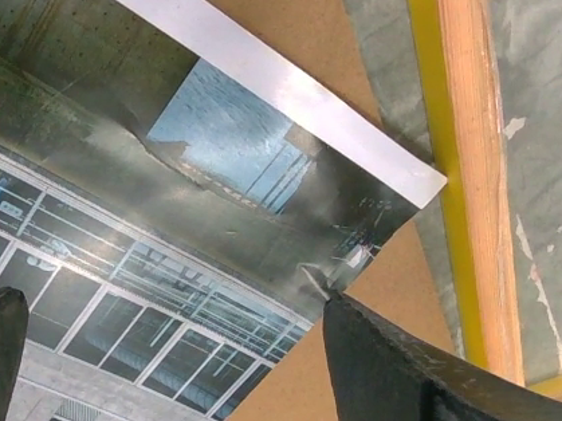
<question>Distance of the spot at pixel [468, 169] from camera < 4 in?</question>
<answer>no</answer>
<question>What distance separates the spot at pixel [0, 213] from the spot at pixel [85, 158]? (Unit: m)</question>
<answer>0.035 m</answer>
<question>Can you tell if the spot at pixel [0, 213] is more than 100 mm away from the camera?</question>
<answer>yes</answer>
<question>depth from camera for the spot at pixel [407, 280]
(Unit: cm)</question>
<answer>23.8 cm</answer>
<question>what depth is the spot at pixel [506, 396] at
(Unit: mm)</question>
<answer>86 mm</answer>
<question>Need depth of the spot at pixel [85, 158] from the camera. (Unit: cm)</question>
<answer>18.2 cm</answer>
